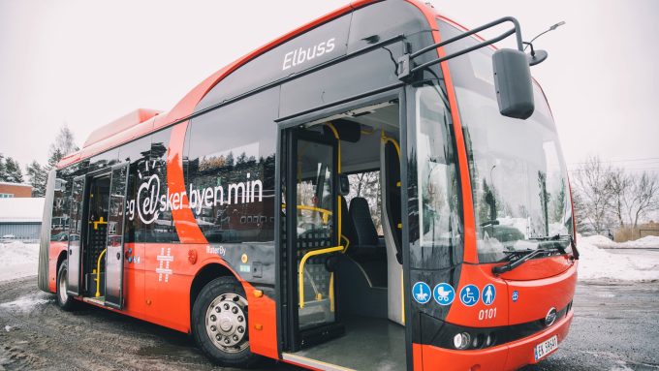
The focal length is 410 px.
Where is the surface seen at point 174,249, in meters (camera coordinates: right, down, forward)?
(-1.91, 0.79, 5.11)

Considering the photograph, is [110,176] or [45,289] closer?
[110,176]

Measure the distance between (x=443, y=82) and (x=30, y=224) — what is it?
48704mm

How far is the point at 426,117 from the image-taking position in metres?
3.00

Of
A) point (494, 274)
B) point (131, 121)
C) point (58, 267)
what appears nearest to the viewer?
point (494, 274)

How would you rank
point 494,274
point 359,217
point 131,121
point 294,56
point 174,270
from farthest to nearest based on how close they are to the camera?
point 131,121 > point 359,217 > point 174,270 > point 294,56 > point 494,274

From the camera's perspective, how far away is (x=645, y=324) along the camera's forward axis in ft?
20.6

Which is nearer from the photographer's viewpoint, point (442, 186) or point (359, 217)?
point (442, 186)

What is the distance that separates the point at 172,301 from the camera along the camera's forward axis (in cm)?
511

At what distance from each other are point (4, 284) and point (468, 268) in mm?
14753

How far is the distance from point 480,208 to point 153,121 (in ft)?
16.6

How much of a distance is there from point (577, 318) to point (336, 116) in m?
5.83

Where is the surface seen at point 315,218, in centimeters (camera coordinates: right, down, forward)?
(-15, 34, 429)

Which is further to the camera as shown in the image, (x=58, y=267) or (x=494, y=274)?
(x=58, y=267)

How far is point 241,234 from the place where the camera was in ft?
14.1

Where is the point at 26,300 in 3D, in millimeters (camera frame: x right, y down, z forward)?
(-6954, 2648, 9484)

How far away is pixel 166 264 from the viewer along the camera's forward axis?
5.23 meters

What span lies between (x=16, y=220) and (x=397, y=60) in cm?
5203

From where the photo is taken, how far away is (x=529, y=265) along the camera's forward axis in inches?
126

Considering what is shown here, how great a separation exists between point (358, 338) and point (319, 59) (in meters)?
2.84

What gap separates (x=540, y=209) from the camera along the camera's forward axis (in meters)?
3.62

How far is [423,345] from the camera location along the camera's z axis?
286 centimetres

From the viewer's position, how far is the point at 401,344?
408 centimetres
